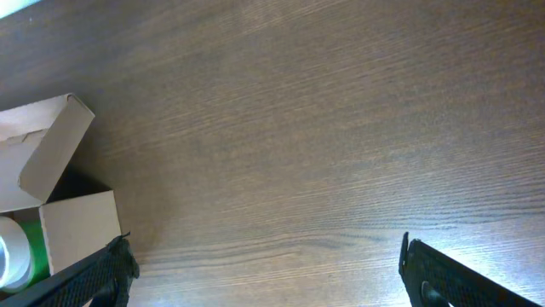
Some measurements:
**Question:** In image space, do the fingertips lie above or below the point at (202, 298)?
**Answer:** The fingertips appear above the point at (202, 298) in the image.

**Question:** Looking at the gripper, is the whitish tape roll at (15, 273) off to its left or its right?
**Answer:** That's left.

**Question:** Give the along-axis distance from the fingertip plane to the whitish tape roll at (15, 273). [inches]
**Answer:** Roughly 6.9 inches.

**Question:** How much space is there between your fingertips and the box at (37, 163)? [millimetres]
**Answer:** 312 millimetres away.

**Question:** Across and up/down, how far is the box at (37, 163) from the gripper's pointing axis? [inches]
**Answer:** Shift 9.7 inches to the left and 2.3 inches down.

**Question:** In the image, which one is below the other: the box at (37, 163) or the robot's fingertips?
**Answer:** The robot's fingertips appear below the box at (37, 163) in the image.

